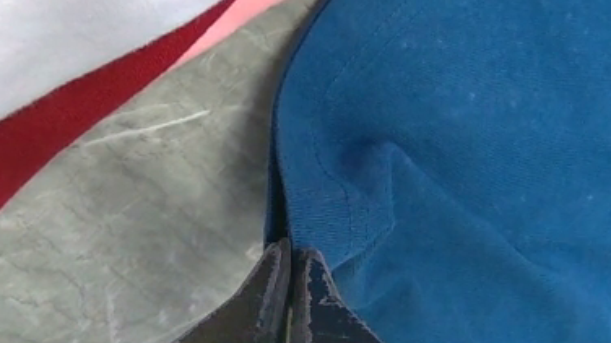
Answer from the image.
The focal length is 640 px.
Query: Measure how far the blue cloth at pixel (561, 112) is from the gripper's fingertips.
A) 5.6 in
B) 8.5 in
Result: A) 5.6 in
